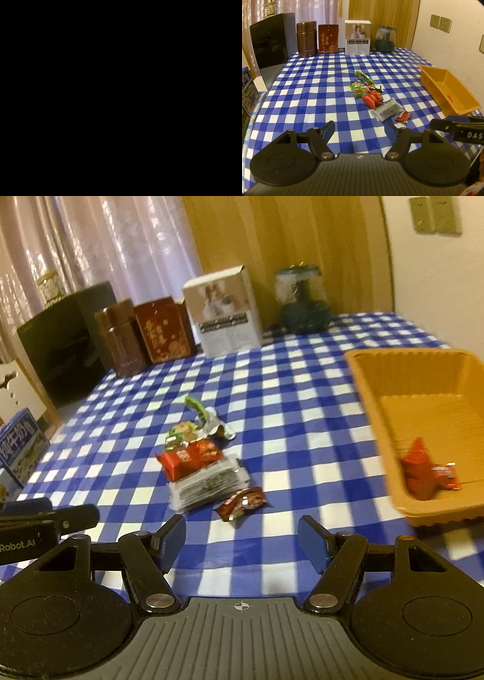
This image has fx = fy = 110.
how far between the white box near column 358, row 37 and the grey-white flat pack near column 387, row 110
I need it in inches. 16.6
how far between the green packet near column 363, row 78 and the brown flask near column 306, row 39
I need it in inches. 14.9
how far between the small dark red candy near column 403, row 116 and the black appliance near column 270, row 40
I need it in inches. 35.3
